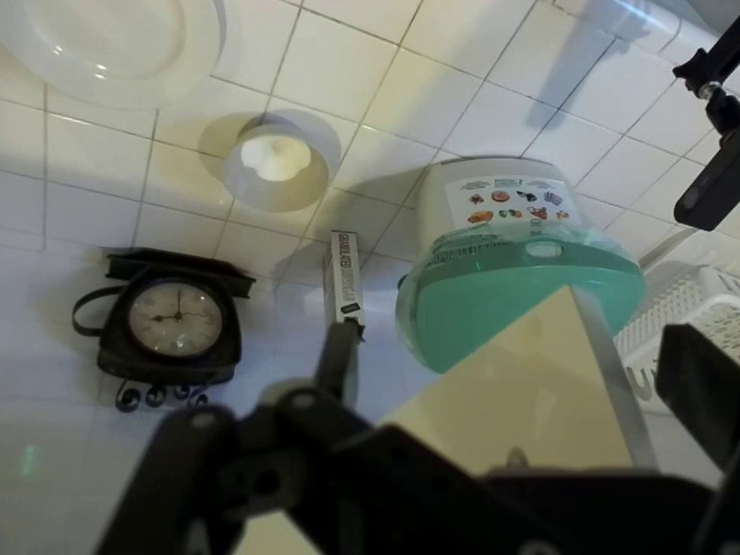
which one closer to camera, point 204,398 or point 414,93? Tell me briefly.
Point 414,93, it seems.

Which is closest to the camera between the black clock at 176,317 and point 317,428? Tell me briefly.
Point 317,428 is closer.

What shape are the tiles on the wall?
The tiles are four-sided, laid out in a grid.

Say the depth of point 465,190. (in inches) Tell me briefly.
That's 27.6 inches.

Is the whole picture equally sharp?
No, the dark gripper parts in the foreground are blurry, while the things behind them are clearer.

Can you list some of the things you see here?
Clock, plate, bowl, narrow box, green-lidded container, white basket

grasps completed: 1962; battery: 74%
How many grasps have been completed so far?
1962 grasps have been completed.

